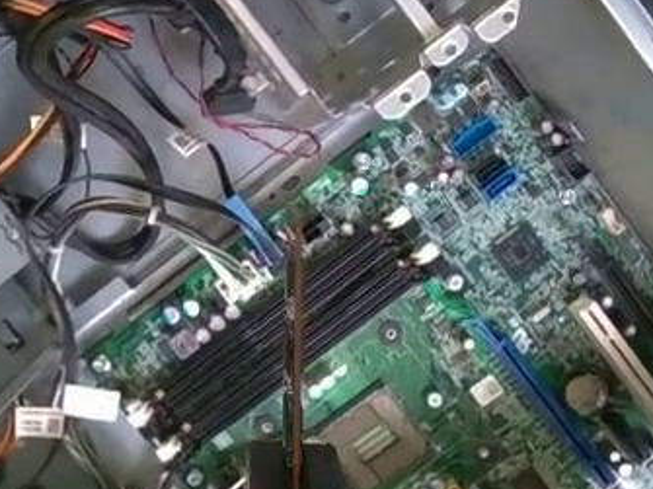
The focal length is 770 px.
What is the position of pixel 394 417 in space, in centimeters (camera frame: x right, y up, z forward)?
(3.2, -8.3, 37.7)

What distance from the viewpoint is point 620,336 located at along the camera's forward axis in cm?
37.1

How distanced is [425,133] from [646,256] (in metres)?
0.122

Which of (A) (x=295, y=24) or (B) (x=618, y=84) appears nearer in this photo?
(B) (x=618, y=84)

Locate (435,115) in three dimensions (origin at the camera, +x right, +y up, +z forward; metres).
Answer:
(0.049, 0.059, 0.359)

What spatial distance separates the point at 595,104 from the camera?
1.059 feet

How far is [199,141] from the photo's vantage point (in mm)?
351

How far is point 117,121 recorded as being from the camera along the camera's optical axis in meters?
0.307

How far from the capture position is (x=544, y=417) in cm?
38.4

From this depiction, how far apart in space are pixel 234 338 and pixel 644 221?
0.636ft

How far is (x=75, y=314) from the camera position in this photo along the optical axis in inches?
14.18

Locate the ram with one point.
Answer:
(295, 341)

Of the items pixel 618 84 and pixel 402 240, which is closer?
pixel 618 84

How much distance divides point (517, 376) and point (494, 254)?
0.192 ft

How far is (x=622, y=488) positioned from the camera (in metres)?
0.396

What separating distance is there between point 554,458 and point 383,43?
0.217 metres

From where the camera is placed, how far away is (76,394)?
0.328 metres

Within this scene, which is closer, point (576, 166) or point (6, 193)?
point (6, 193)
